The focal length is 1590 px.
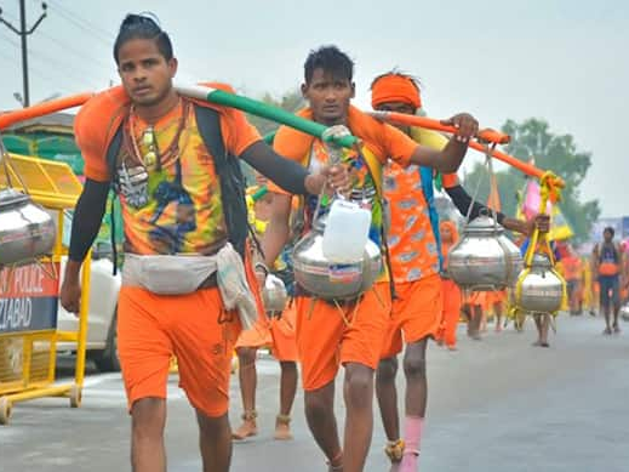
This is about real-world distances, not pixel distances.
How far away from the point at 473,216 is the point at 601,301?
2090 centimetres

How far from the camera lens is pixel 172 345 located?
595cm

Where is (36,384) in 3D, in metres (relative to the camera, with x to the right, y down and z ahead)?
(-2.14, 1.14, 12.31)

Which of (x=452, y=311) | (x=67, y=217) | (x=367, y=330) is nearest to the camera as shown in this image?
(x=367, y=330)

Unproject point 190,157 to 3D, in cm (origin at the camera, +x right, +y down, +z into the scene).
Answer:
(-46, -29, 593)

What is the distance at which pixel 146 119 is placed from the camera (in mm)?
5977

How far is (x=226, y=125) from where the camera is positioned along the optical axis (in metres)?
6.01

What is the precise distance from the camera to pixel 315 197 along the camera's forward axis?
7121mm

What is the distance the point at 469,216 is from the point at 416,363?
2.67 ft

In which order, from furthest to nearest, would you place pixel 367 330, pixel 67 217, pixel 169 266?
pixel 67 217
pixel 367 330
pixel 169 266

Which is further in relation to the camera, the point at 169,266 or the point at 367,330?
the point at 367,330

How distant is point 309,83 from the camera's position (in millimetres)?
7215

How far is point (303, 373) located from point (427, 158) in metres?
1.28

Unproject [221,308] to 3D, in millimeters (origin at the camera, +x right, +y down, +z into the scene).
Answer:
(-350, 273, 5986)

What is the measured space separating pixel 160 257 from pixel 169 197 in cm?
24

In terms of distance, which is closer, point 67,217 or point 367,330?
point 367,330

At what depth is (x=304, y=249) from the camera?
618 cm

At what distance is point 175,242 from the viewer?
5.92 meters

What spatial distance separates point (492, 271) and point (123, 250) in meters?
2.58

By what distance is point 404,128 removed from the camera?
325 inches

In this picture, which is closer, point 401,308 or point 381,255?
point 381,255

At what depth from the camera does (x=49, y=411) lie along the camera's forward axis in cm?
1170

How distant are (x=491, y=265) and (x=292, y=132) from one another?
1.48m
